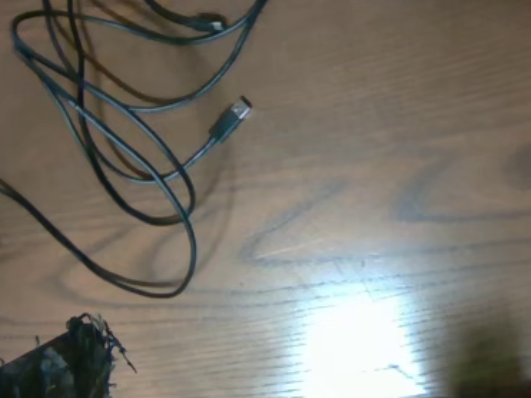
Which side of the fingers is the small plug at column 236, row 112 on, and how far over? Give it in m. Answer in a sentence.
Seen from the wrist camera, the small plug at column 236, row 112 is offset from the fingertips by 0.078 meters left.
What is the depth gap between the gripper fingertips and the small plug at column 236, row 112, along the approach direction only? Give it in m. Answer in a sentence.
Counting only the direction the gripper points, the small plug at column 236, row 112 is ahead of the jaw tips by 0.304 meters.
